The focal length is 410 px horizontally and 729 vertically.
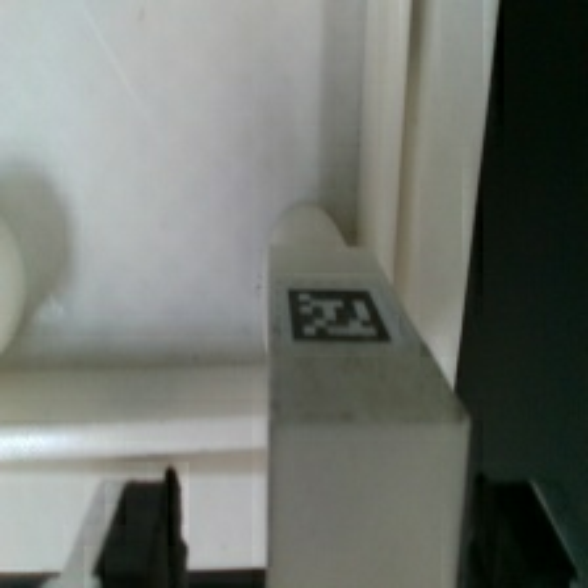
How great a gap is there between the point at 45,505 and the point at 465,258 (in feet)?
0.464

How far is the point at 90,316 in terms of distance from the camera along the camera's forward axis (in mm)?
151

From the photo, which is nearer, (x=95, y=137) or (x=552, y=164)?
(x=95, y=137)

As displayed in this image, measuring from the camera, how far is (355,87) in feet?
0.489

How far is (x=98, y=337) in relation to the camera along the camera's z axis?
152 millimetres

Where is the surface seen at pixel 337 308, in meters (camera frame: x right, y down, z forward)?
(0.009, 0.002, 0.094)

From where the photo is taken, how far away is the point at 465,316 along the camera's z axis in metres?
0.171

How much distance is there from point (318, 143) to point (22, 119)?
0.329 ft

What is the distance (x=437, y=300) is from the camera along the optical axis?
0.137 meters

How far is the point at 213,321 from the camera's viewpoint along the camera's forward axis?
0.157m

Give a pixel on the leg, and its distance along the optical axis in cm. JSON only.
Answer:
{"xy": [355, 395], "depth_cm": 7.0}

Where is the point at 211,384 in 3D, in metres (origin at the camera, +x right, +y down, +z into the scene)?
(-0.032, 0.019, 0.150)

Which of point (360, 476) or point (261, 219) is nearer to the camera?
point (360, 476)

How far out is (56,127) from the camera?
0.140 m

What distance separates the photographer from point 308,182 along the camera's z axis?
15.3 centimetres

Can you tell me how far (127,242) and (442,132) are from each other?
10.9 centimetres

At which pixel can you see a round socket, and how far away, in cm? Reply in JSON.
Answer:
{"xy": [14, 276], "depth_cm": 14.3}

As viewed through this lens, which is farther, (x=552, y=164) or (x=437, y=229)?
(x=552, y=164)

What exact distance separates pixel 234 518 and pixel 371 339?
7.6cm
